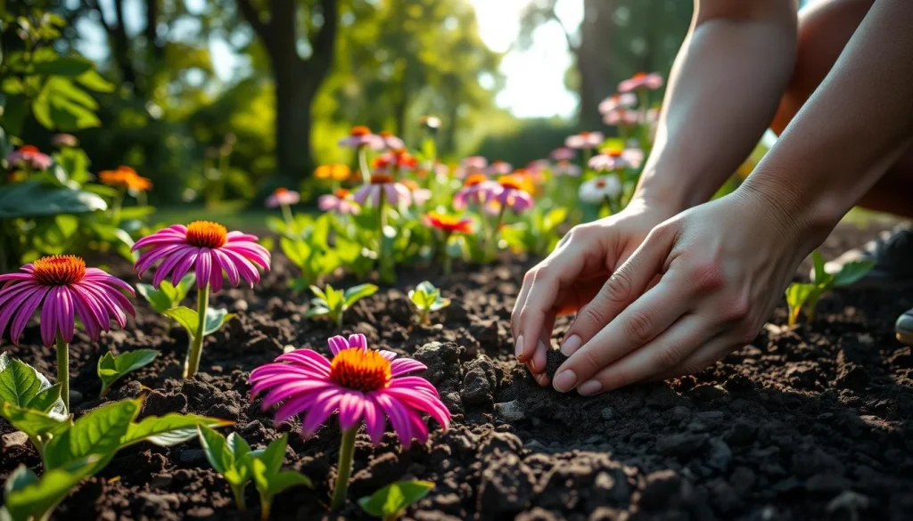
Range to the magenta flower at 201,256?
A. 28 cm B. 53 cm
B
Which one is more distant from the lens: the point at 79,297 or the point at 705,89?
A. the point at 79,297 B. the point at 705,89
B
How much distance lies between the magenta flower at 201,256 and the small green sprout at 822,286, point to point?
A. 52 cm B. 31 cm
A
I'd like the distance from the camera to the small green sprout at 822,286.
A. 71 cm B. 142 cm
A
does the point at 28,386 sit further than 79 cm away from the lens
A. Yes B. No
B
What's the distance to the point at 750,10 from the camera position?
A. 16 cm B. 33 cm C. 65 cm
C
